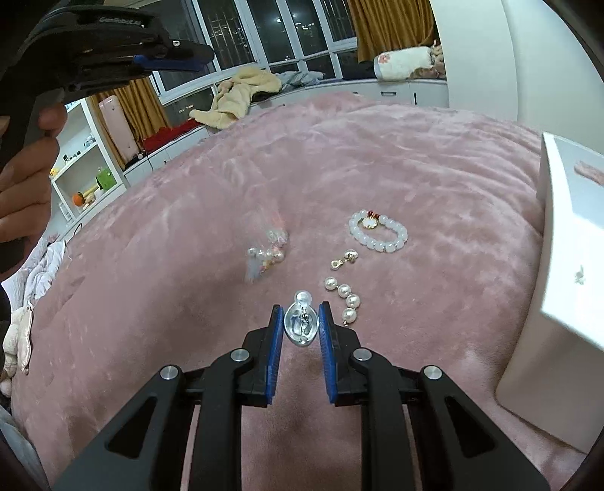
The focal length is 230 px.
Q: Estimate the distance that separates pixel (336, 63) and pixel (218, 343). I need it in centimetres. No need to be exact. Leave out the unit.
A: 281
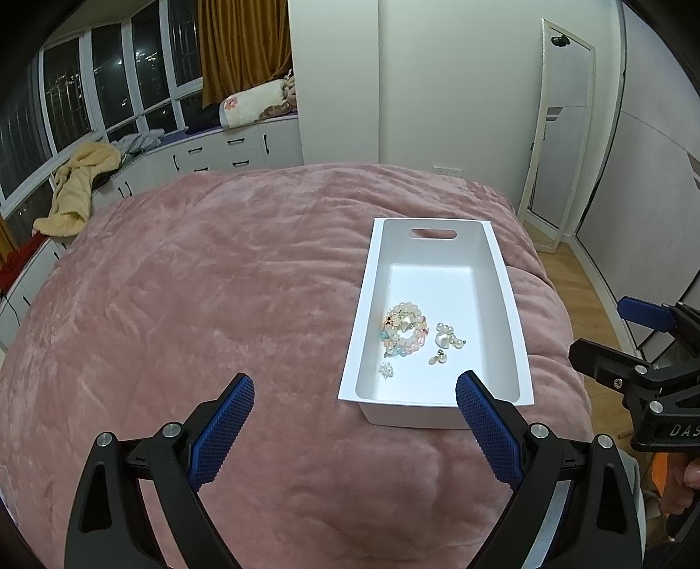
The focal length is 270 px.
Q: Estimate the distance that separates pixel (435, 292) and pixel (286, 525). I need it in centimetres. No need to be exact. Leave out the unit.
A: 40
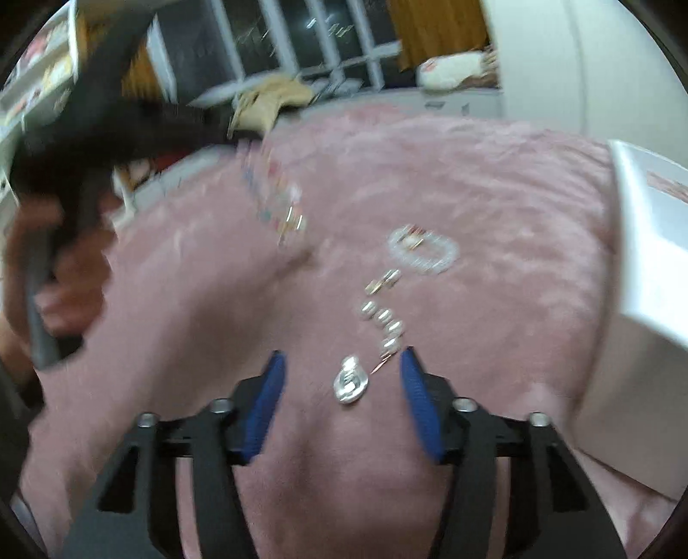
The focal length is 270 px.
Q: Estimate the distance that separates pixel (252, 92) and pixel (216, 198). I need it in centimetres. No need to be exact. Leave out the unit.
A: 204
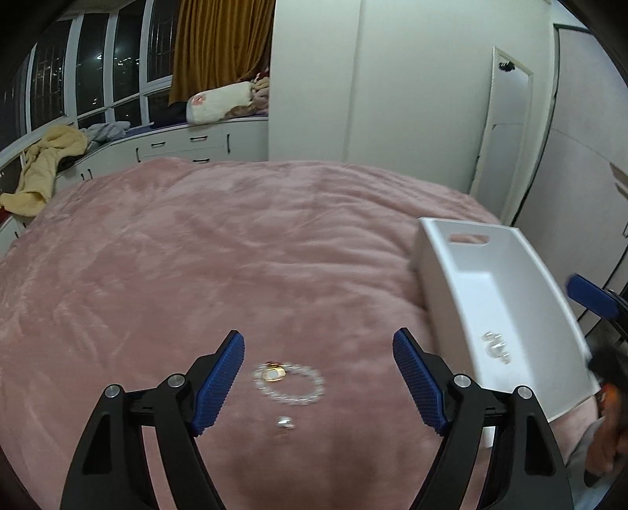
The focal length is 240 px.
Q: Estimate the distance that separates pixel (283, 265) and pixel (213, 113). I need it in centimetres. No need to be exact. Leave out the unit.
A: 138
